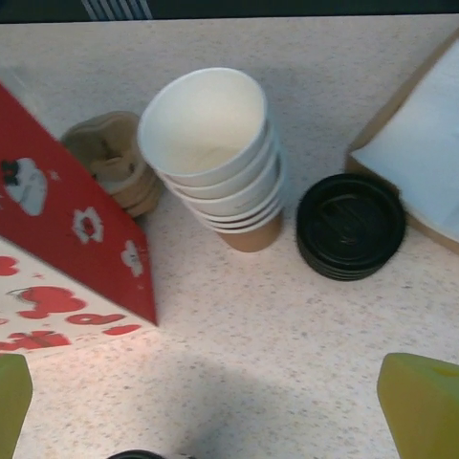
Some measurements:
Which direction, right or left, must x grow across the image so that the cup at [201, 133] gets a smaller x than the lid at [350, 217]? Right
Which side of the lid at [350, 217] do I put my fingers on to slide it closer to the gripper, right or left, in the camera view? Right
